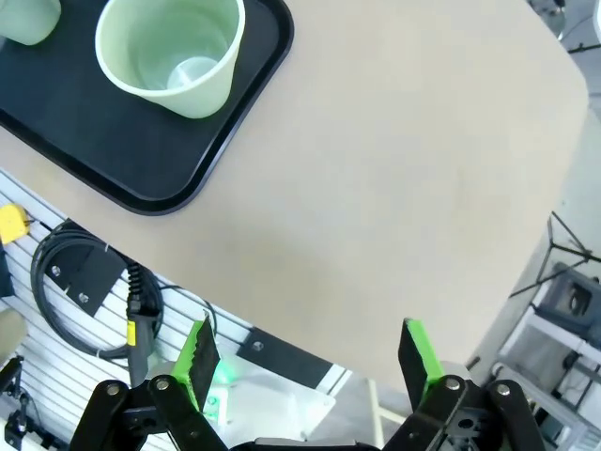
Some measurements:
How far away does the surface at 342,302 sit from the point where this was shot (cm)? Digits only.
38.0
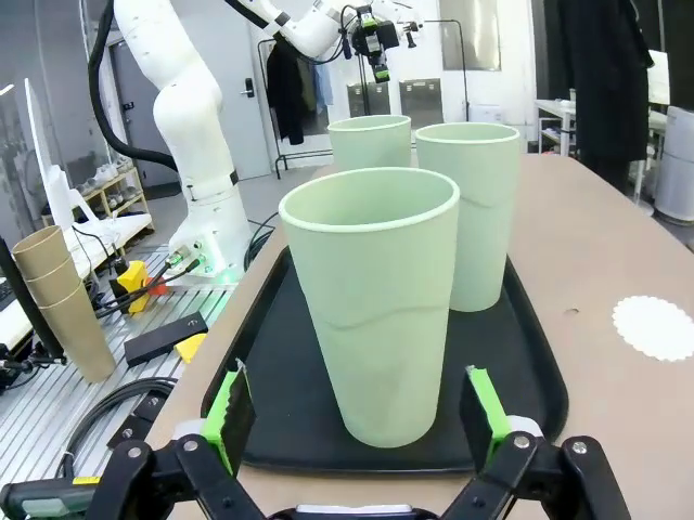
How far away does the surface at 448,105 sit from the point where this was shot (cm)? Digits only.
373.4
